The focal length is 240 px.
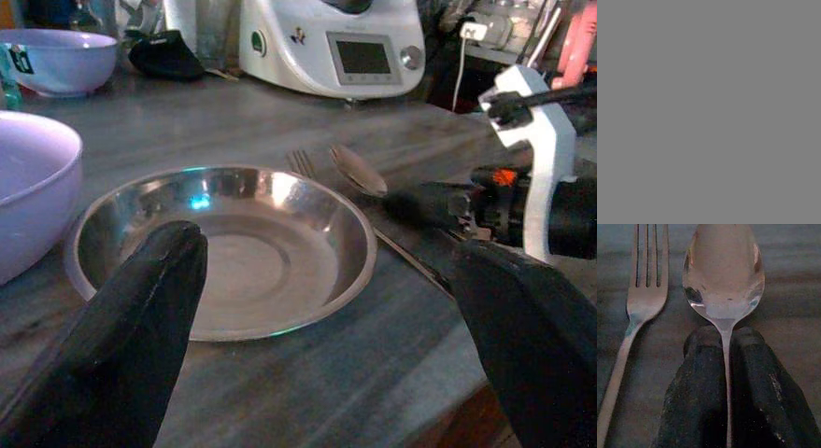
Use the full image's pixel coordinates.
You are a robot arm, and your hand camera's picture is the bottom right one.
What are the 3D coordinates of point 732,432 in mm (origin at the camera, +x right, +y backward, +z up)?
(7, -77, -30)

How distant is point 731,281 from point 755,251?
22mm

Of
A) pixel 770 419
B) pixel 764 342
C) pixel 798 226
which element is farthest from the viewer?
pixel 798 226

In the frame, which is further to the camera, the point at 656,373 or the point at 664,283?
the point at 664,283

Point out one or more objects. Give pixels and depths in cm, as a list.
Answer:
- spoon (725, 266): 11.9 cm

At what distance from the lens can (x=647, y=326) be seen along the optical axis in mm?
111

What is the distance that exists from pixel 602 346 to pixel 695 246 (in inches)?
2.55

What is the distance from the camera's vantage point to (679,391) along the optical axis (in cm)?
6.7

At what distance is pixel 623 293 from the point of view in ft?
0.403

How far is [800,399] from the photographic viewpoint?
0.225 ft

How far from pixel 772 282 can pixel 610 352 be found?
83 mm

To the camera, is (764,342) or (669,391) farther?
(764,342)

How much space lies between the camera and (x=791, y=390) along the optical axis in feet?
0.227

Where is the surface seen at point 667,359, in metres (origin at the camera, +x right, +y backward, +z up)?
(-0.017, -0.098, -0.009)

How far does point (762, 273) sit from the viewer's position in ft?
0.395

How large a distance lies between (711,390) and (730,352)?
0.037m

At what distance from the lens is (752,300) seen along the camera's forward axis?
0.376ft

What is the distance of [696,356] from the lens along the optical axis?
7.9cm
